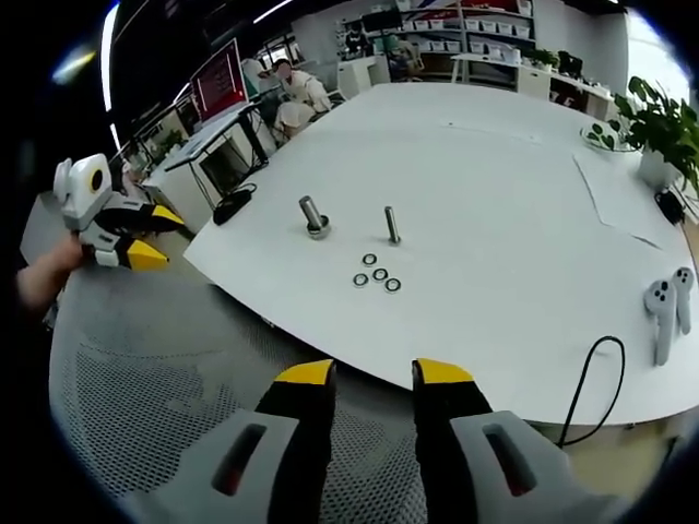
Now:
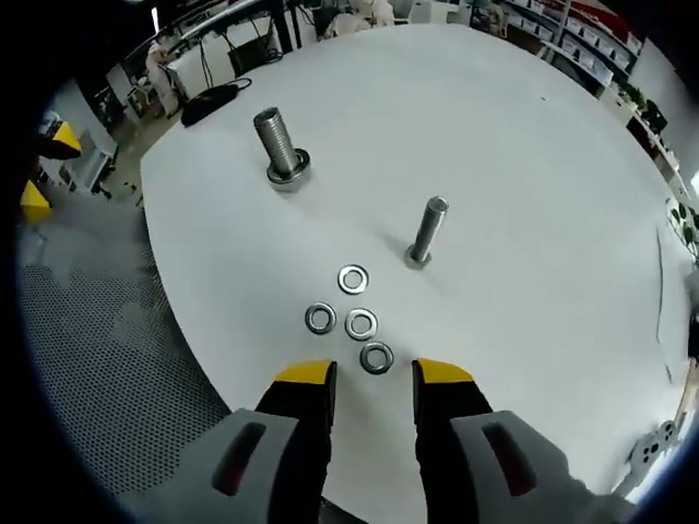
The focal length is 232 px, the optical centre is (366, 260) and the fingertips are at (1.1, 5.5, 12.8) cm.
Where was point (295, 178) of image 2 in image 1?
[323, 230]
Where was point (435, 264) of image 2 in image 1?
[406, 240]
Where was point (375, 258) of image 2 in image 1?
[375, 248]
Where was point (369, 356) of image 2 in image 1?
[388, 293]
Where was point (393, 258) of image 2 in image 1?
[384, 245]
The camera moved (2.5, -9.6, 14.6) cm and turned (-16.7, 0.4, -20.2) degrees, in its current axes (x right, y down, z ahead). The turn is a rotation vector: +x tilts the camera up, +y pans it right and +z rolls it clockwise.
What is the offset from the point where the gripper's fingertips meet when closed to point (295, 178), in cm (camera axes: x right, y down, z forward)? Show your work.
Match in image 1: (323, 230)
Lens distortion: too large to triangulate
Estimated depth ≈ 15.8 cm
Right of the camera ≈ -5.2 cm
Down from the camera ≈ -6.1 cm
Offset = (right, down, depth) - fingertips = (-5.2, -6.1, 15.8) - (1.1, 5.5, 12.8) = (-6.3, -11.6, 3.0) cm
Between the fingers? no
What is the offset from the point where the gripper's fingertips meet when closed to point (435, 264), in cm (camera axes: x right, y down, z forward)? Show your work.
Match in image 1: (406, 240)
Lens distortion: small
With the camera's turn undone = (406, 240) rotated by (16.7, -0.4, 20.2) degrees = (424, 186)
Parallax in y = 186 - 264 = -78 px
Pixels from centre = 186 - 260 = -74 px
Depth = (focal length * move down - pixels from centre * move ahead) / parallax = (232 * (-9.6) - (-74) * 14.6) / (-78) = (-2227.2 - (-1080.4)) / (-78) = -1146.8 / (-78) = 14.7 cm
Right of the camera = (x - centre x) * depth / focal length = (435 - 366) * 14.7 / 232 = 4.4 cm
Down from the camera = (y - centre y) * depth / focal length = (264 - 260) * 14.7 / 232 = 0.3 cm
Offset = (right, down, depth) - fingertips = (4.4, 0.3, 14.7) - (1.1, 5.5, 12.8) = (3.3, -5.2, 1.9) cm
Between the fingers? no
